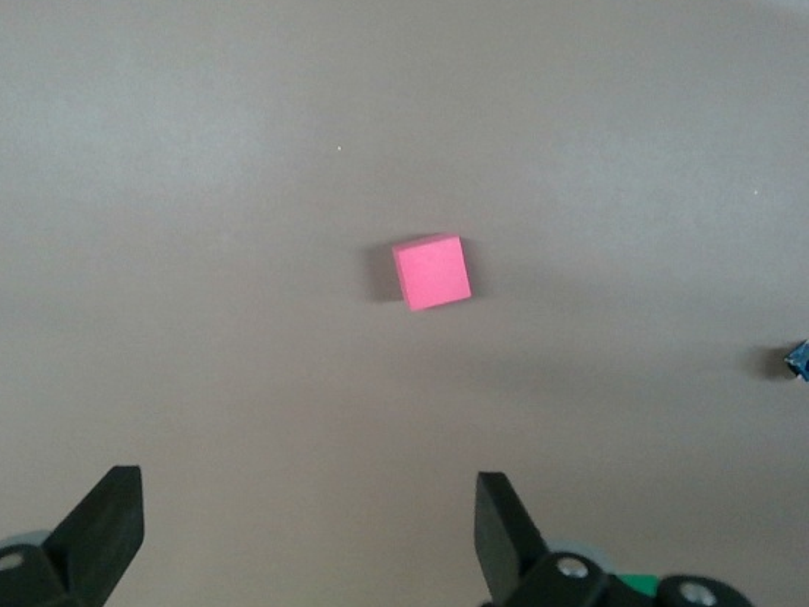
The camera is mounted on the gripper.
[INFO] offset from gripper axis to the red cube at pixel [432, 271]: Right 9.2 cm, up 4.5 cm.
[INFO] the red cube at pixel [432, 271] along-axis offset from the jaw tips: 38.1 cm.
